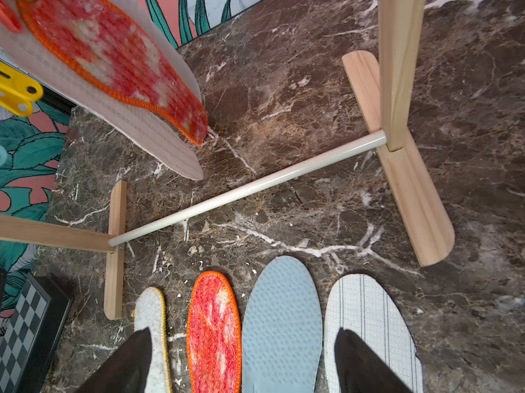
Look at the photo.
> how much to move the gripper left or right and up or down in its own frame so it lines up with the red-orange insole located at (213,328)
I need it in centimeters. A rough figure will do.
Left 3 centimeters, then down 16 centimeters.
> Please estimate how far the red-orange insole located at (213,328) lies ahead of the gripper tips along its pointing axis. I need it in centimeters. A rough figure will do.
13 centimeters.
